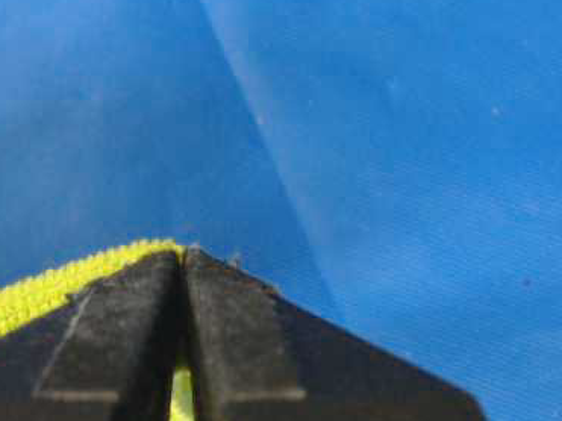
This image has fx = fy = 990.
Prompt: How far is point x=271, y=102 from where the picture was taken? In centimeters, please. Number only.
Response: 28.1

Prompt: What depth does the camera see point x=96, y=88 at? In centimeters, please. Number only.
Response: 27.6

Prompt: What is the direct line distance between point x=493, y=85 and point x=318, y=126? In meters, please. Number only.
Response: 0.052

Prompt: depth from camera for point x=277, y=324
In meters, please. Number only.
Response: 0.107

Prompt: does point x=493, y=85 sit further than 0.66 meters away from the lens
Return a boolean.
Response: False

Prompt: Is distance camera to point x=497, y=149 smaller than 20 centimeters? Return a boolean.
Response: False

